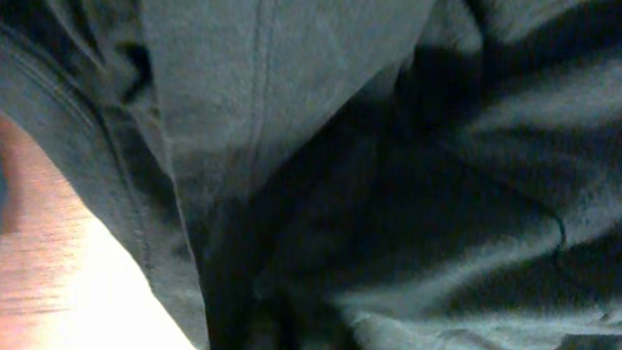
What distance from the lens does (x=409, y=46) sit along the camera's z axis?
11.8cm

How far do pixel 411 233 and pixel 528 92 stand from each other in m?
0.060

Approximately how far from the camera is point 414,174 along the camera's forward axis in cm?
13.8

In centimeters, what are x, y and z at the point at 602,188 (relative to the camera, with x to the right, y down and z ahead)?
(10.2, 0.5, 13.2)

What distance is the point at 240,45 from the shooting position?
9.7cm

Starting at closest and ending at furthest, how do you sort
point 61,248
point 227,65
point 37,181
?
1. point 227,65
2. point 37,181
3. point 61,248

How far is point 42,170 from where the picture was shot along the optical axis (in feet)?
0.493

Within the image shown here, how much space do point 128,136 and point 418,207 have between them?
0.107 m

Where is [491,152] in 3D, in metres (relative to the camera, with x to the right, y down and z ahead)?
(0.064, -0.008, 0.134)

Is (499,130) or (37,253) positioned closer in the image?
(499,130)

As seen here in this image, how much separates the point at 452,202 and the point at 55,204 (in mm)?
165

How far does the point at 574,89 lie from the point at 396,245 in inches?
2.99

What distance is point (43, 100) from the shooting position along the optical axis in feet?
0.388

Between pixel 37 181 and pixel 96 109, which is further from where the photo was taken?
pixel 37 181

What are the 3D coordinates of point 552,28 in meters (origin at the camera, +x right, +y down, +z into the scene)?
(0.074, -0.045, 0.117)

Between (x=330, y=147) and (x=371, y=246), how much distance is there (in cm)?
3.9

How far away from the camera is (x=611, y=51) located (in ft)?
0.382

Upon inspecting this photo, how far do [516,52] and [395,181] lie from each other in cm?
5.7

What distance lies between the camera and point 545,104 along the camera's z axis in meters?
0.125

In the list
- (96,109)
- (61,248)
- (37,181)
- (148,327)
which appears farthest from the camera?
(148,327)

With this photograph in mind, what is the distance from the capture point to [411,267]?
0.131 metres

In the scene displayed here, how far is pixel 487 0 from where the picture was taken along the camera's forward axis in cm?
11.2

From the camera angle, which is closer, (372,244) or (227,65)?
(227,65)
